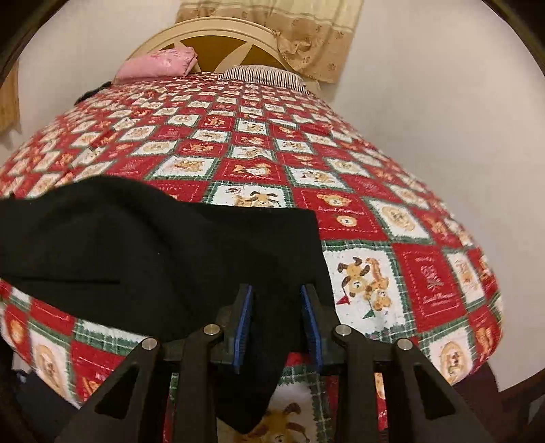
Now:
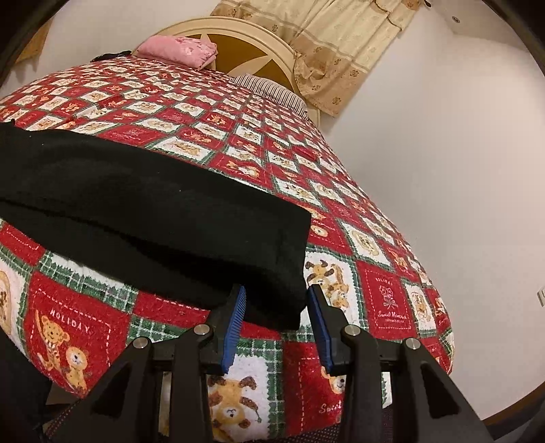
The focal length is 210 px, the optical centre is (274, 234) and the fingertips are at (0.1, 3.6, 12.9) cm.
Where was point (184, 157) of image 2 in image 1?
[186, 177]
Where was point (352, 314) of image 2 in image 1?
[395, 311]
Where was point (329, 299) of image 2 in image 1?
[369, 301]
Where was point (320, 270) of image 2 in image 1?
[354, 270]
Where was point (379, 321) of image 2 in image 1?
[425, 308]
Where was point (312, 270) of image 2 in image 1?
[346, 272]
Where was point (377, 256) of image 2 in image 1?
[414, 231]
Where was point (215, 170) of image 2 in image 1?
[221, 183]
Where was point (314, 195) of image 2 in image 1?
[335, 176]
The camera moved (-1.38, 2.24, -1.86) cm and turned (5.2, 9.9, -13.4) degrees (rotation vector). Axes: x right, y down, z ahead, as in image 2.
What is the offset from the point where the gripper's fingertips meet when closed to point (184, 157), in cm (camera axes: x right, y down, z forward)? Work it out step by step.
Same point in image 1: (186, 177)
Lens distortion: too large to triangulate
Depth by eye ~ 23.6 cm
Right of the camera ~ -11.4 cm
Down from the camera ~ -9.8 cm
Offset = (right, down, depth) - fingertips = (-11.4, -9.8, 23.6) - (0.1, 3.6, 12.9) = (-11.5, -13.4, 10.7) cm
Would closing now pinch that exact spot? no
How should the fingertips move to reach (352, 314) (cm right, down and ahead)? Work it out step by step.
Same point in image 1: (395, 311)
Lens distortion: too large to triangulate
Depth by eye ~ 16.2 cm
Right of the camera ~ 6.7 cm
Down from the camera ~ 6.9 cm
Offset = (right, down, depth) - fingertips = (6.7, 6.9, 16.2) - (0.1, 3.6, 12.9) = (6.6, 3.3, 3.3) cm
Would closing now pinch that exact spot? no
